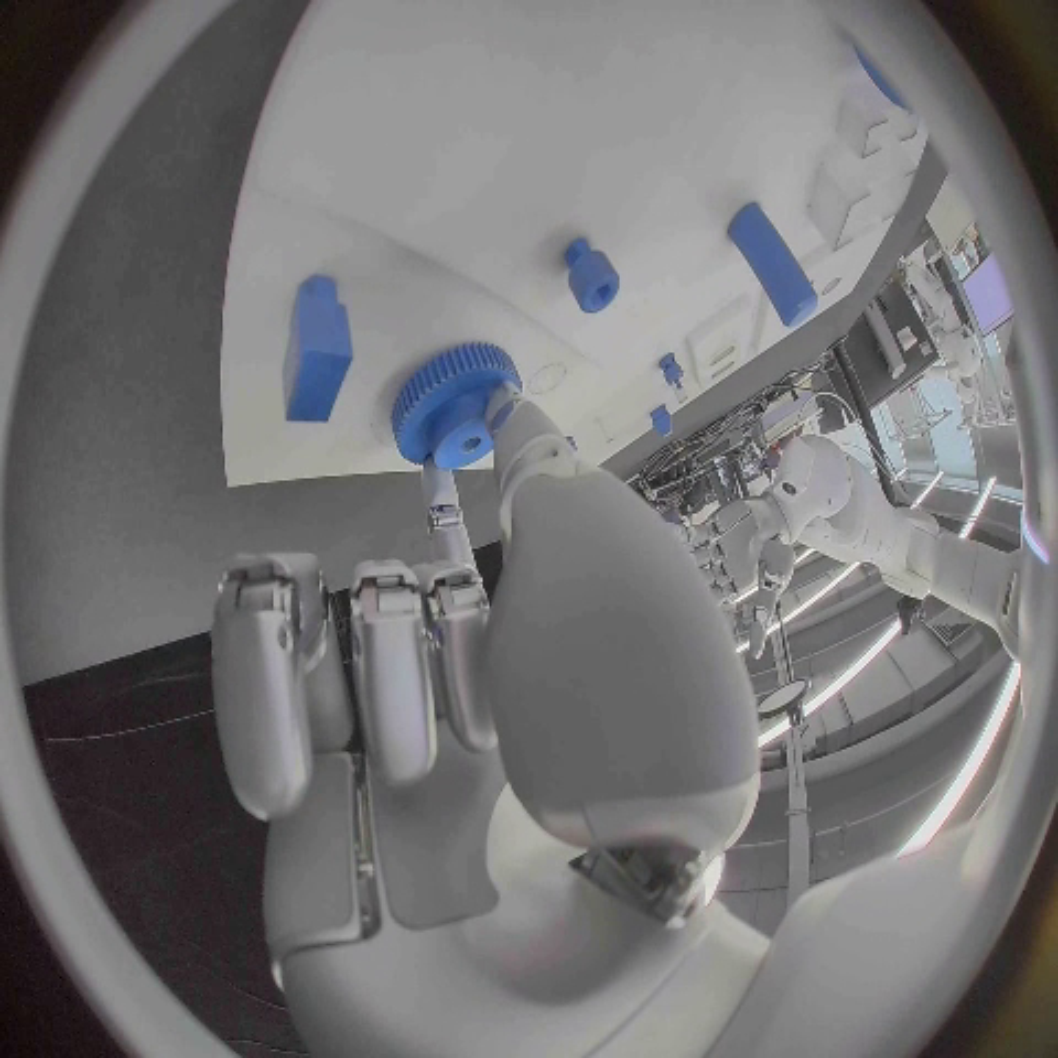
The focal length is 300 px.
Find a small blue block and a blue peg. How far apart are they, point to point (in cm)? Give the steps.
Small blue block: at (316, 347), depth ≈ 5.1 cm
Blue peg: at (589, 276), depth ≈ 6.6 cm
Gap across the image ≈ 6.6 cm
Depth gap = 6.6 - 5.1 = 1.5 cm
Straight-line distance = sqrt(gap across the image^2 + depth gap^2) = sqrt(6.6^2 + 1.5^2) = 6.8 cm
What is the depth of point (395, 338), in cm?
8.9
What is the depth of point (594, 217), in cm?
6.2
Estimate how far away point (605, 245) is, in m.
0.073
